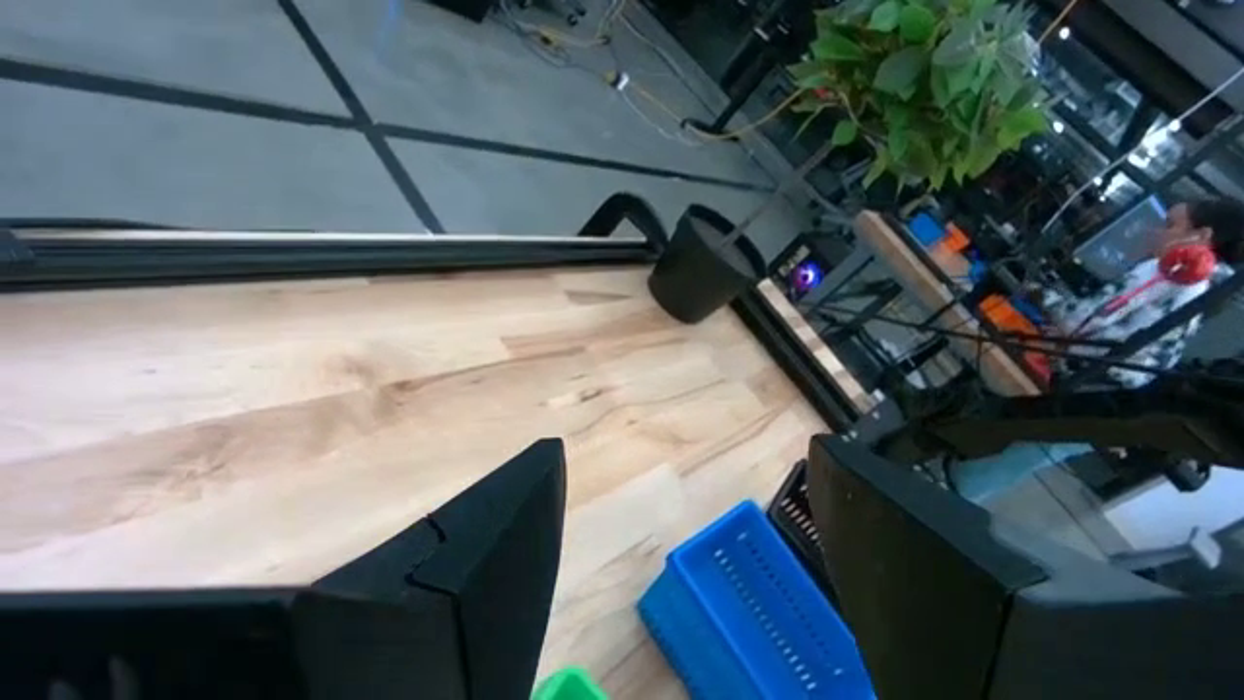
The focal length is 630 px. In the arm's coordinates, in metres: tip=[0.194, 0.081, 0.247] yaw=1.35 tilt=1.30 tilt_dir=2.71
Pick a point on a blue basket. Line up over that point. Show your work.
Blue basket: pixel (735, 560)
Going straight down, the gripper lands: below the image
Offset right in the image ~ 0.261 m
Offset up in the image ~ 0.198 m
Image right, in the arm's axes = (cos(yaw), sin(yaw)) = (cos(1.35), sin(1.35)) = (0.219, 0.976)
Image up, in the arm's axes = (-sin(yaw), cos(yaw)) = (-0.976, 0.219)
Move = offset right * image right + offset up * image up = 0.261 * (0.219, 0.976) + 0.198 * (-0.976, 0.219) = (-0.136, 0.298) m
Goal = tip + move = (0.194, 0.081) + (-0.136, 0.298) = (0.058, 0.379) m
Length of the move = sqrt((-0.136)**2 + 0.298**2) = 0.328 m
Lined up already (within 0.02 m)? 0.328 >= 0.02, so no
